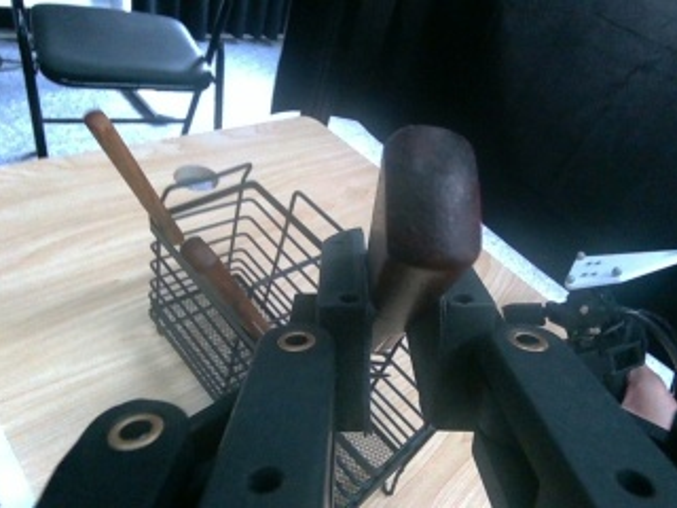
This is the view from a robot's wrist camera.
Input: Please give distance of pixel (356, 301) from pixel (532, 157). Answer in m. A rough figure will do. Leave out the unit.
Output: 1.36
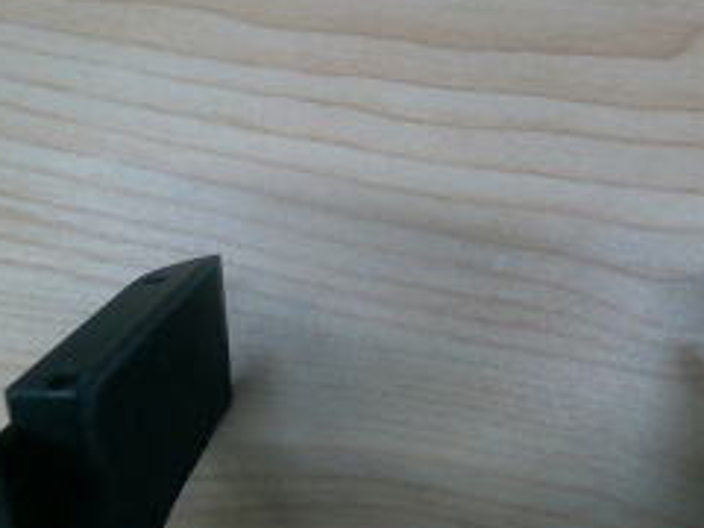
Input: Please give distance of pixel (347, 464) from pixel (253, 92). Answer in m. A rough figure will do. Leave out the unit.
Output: 0.09
